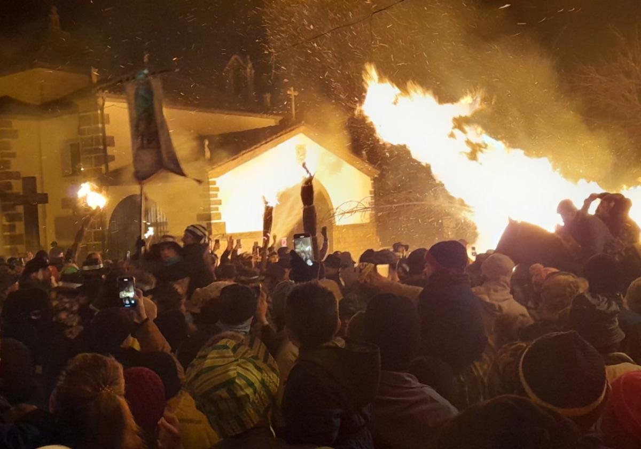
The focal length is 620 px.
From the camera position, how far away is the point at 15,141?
48.8ft

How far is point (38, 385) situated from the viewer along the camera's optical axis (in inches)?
148

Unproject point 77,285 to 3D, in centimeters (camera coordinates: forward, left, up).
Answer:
(571, 223, -56)

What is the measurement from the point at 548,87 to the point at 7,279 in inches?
425

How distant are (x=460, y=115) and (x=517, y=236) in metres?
4.45

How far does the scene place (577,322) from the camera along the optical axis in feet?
11.9

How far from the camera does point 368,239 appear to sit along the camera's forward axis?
16719 millimetres

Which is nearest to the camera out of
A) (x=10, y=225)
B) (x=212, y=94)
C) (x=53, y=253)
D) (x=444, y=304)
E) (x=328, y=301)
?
(x=328, y=301)

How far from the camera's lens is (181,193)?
16469mm

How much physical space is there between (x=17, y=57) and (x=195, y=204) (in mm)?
6571

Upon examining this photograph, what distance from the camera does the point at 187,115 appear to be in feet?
61.0

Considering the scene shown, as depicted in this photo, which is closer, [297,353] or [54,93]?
[297,353]

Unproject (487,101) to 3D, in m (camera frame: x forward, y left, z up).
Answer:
(12.67, -3.41, 2.50)

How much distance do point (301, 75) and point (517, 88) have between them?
695 centimetres

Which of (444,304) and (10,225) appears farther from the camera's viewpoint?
(10,225)

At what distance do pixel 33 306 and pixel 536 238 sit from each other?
4.03 metres

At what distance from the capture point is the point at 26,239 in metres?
13.5

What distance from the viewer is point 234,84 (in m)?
21.9

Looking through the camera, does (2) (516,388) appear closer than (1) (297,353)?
Yes

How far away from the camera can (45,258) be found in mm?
6145

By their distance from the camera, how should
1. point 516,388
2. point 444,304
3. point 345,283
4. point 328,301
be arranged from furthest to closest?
point 345,283
point 444,304
point 328,301
point 516,388

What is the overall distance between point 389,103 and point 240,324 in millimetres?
6885

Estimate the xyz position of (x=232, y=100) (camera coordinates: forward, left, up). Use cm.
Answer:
(2072, 294, 412)
